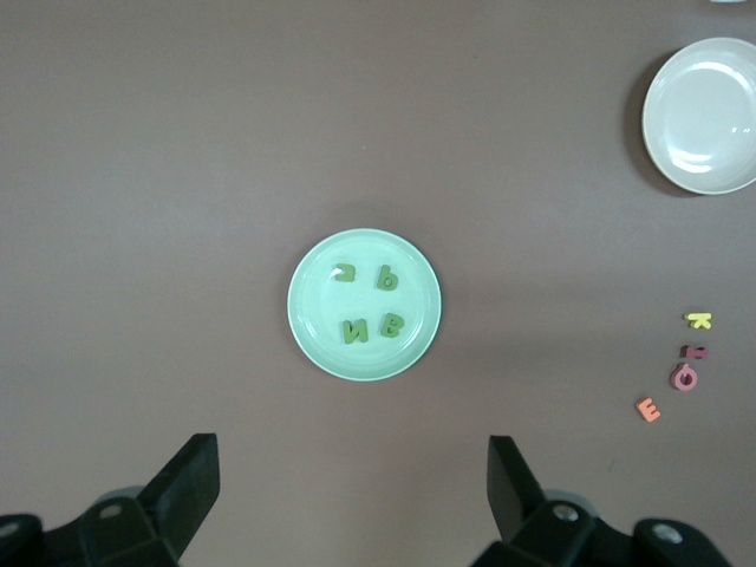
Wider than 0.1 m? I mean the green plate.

yes

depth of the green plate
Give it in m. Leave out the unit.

0.609

